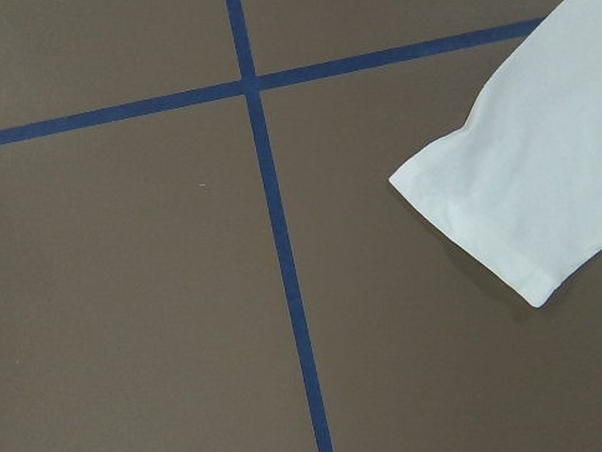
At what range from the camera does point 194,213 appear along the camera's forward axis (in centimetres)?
39.4

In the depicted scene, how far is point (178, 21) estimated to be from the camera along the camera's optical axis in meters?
0.399

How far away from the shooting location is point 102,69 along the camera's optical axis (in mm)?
400

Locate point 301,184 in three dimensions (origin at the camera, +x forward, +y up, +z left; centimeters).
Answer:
(39.2, 2.8, -0.1)

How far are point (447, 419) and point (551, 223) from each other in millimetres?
149

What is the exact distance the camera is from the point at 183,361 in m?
0.392

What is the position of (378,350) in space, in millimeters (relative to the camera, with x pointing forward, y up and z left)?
(386, -84, -52)

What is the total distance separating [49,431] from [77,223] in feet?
0.468

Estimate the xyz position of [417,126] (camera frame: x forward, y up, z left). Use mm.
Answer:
(390, 67, -78)

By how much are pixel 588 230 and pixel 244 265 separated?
23.2cm

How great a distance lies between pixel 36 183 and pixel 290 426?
0.238m

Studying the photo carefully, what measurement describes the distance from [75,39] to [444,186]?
0.268 m

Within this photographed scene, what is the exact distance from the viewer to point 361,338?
0.387m

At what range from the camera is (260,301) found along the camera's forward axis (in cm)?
39.1

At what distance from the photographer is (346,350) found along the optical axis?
38.7cm

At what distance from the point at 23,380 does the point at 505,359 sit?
1.073 feet

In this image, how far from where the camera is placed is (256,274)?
391 mm

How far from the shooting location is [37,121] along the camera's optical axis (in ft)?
1.316
